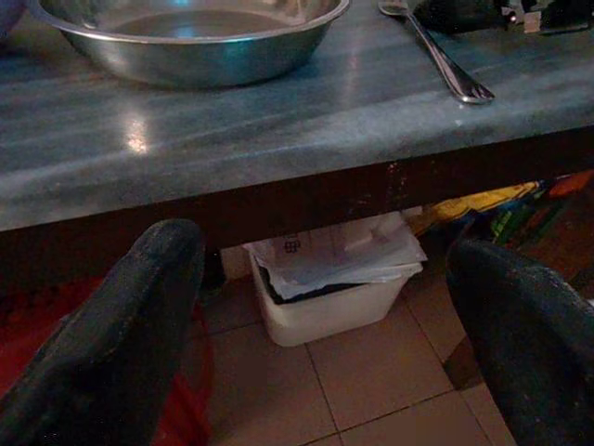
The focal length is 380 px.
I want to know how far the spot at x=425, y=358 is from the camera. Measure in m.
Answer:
0.86 meters
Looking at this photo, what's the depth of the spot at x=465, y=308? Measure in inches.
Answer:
4 inches
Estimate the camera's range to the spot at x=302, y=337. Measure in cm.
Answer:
82 centimeters
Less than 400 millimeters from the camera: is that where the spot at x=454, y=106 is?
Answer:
Yes
